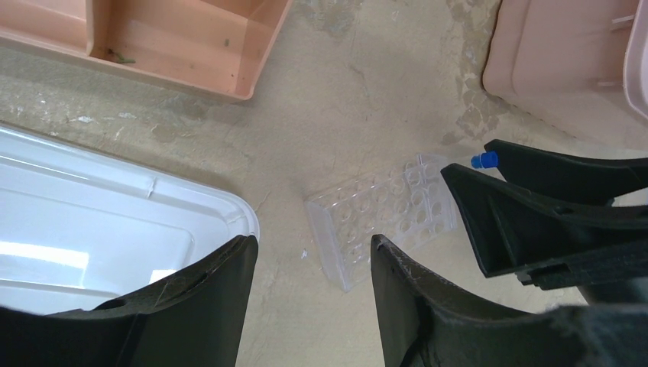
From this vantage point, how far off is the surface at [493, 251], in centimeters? 22.2
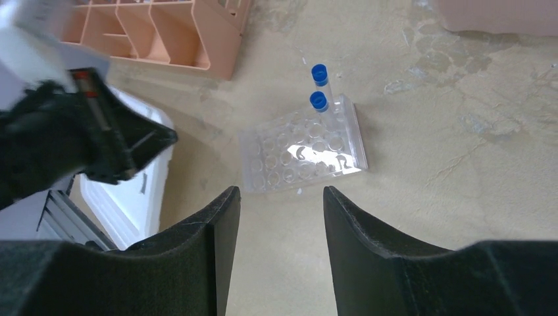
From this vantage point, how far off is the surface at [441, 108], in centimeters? 26.8
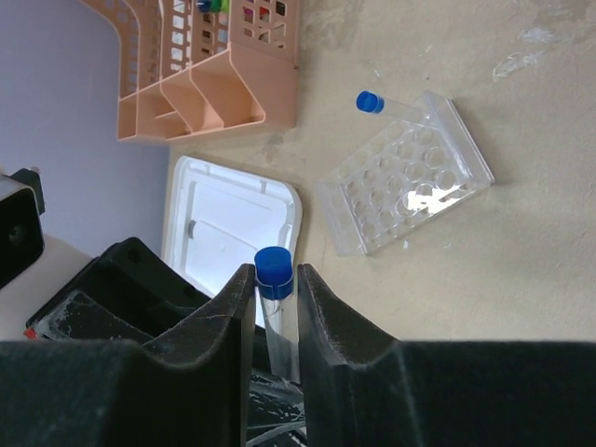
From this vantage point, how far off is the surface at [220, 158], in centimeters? 56.5
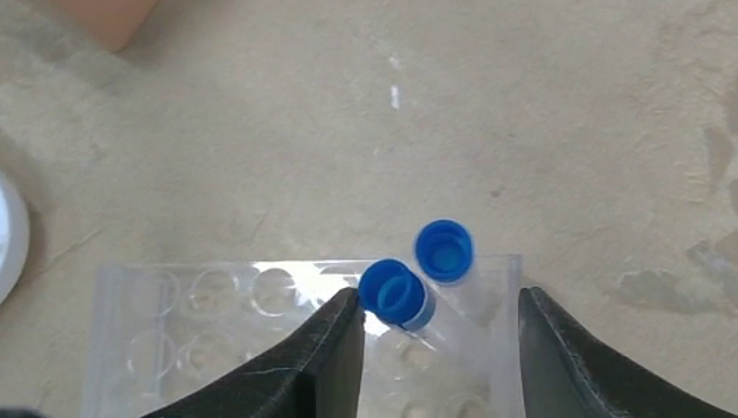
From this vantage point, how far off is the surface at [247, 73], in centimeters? 25.7
